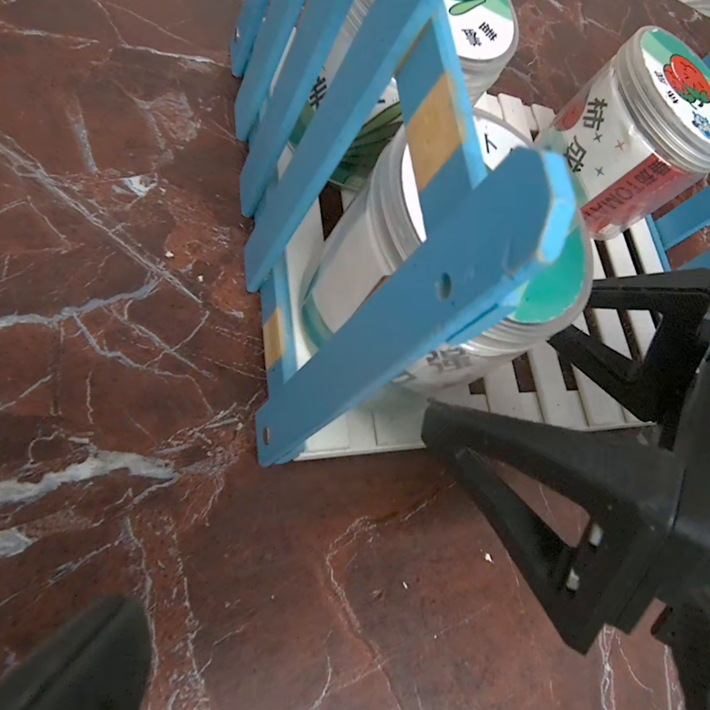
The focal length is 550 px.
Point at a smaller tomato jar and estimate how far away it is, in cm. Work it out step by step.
Location: (635, 135)
Endpoints: (597, 74), (678, 194)
Apparent size = √((678 - 597)² + (194 - 74)²) = 145 px
True size ≈ 7.9 cm
Depth = focal length · true size / apparent size = 550 · 7.9 / 145 = 30.0 cm
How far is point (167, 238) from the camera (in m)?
0.23
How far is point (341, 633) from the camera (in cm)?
20.9
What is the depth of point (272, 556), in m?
0.21
